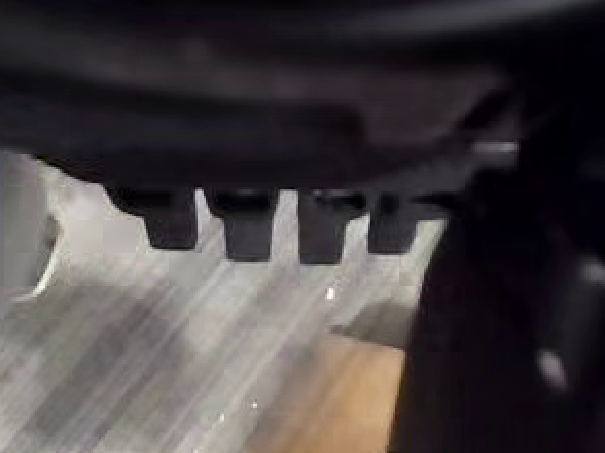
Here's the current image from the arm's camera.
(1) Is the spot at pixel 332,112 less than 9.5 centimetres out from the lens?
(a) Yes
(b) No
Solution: a
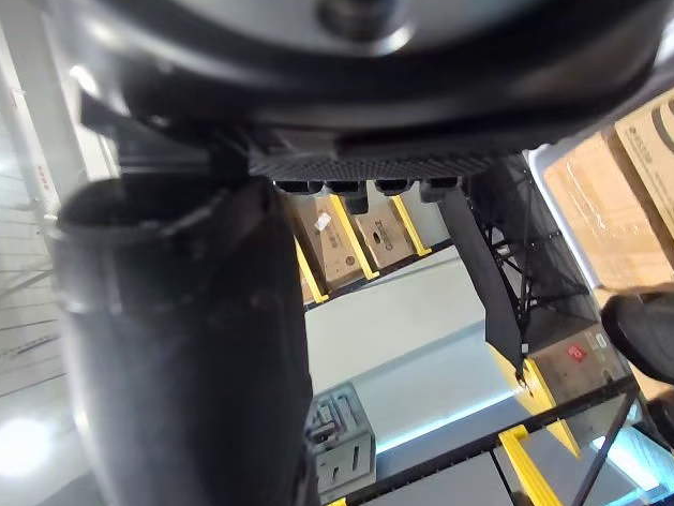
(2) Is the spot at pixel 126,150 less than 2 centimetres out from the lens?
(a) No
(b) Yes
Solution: a
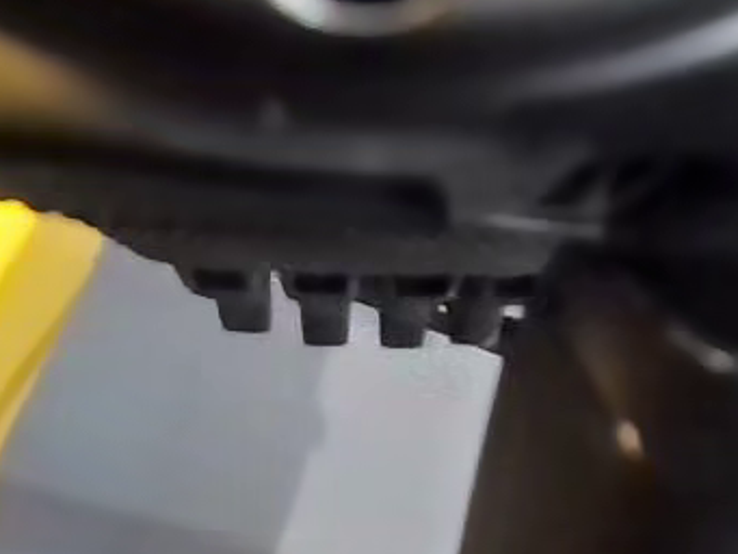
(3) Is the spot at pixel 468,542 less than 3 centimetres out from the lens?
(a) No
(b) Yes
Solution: a
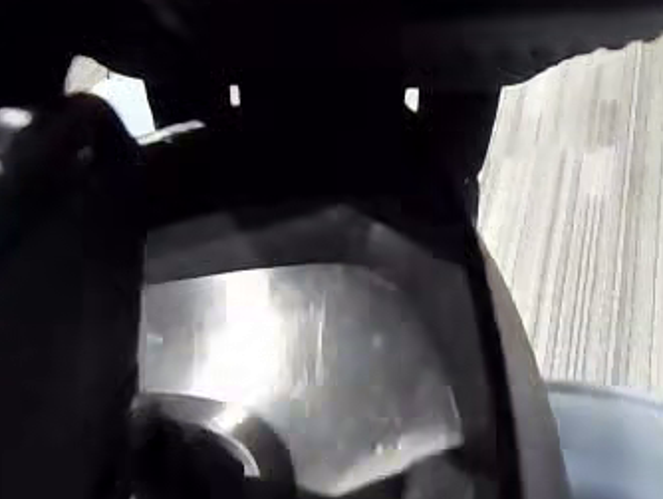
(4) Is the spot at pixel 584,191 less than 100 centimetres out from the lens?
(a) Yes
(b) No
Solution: a
